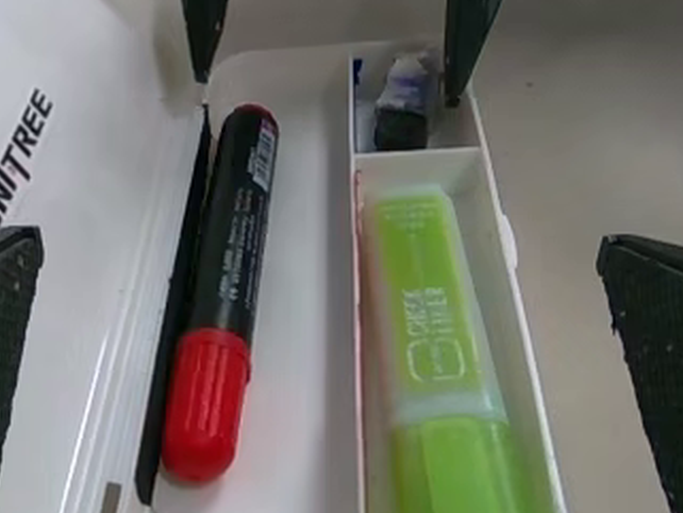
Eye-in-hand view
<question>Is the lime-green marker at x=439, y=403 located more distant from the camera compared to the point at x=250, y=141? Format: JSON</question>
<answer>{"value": false}</answer>
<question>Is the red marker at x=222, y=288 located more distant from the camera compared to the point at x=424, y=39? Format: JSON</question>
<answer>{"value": false}</answer>
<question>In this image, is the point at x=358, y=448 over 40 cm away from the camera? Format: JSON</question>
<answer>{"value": false}</answer>
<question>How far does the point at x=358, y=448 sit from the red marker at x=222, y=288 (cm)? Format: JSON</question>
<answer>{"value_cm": 5.4}</answer>
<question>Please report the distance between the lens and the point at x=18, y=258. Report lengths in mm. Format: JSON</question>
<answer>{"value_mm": 94}</answer>
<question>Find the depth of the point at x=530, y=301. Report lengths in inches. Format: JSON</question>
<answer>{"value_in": 9.2}</answer>
